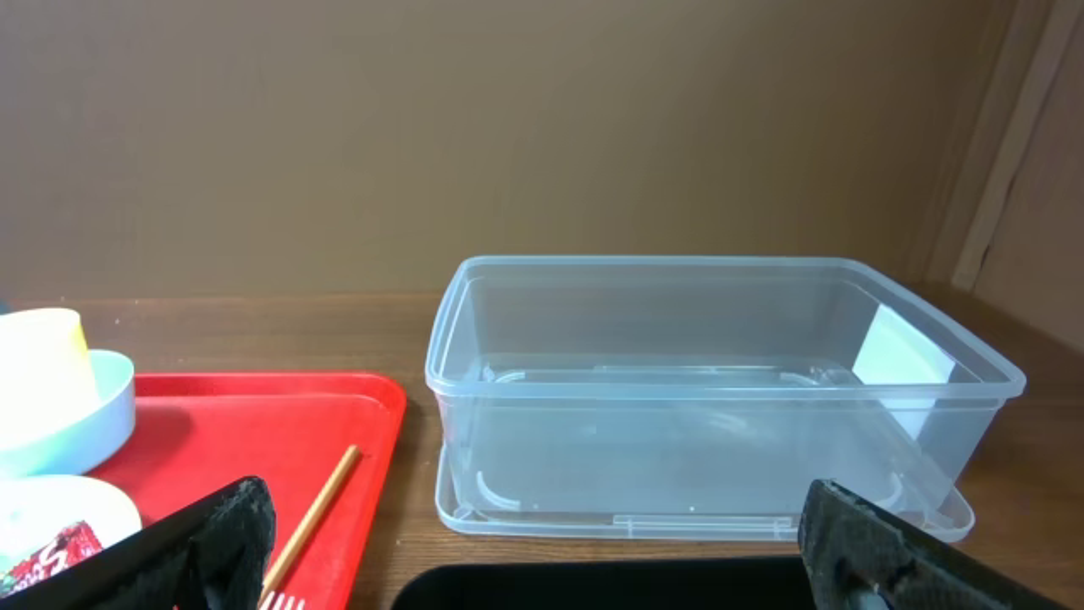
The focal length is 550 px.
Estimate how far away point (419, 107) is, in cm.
54.2
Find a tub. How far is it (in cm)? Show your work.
Pixel: (712, 390)
Opposite edges: (434, 393), (1003, 403)
Apparent span = √((1003 - 434)² + (403 - 393)²) = 569 px
True span ≈ 28.7 cm
Depth = focal length × true span / apparent span = 550 × 28.7 / 569 = 27.7 cm
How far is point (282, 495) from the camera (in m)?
0.345
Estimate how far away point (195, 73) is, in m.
0.521
